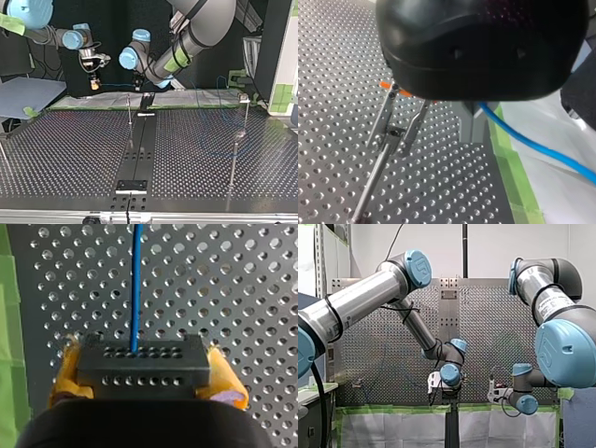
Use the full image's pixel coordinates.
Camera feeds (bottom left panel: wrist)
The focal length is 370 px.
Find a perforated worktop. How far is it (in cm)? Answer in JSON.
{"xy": [275, 276], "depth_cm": 32.1}
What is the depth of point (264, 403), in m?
0.363
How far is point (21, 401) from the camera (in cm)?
39.4
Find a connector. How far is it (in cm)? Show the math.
Position in the image: (144, 362)
Opposite edges: (78, 365), (208, 367)
Size in the image = sqrt((208 - 78)^2 + (367 - 365)^2) = 130 px
True size ≈ 4.0 cm
Depth = focal length * true size / size in the image = 370 * 4.0 / 130 = 11.4 cm
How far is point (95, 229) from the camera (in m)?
0.325
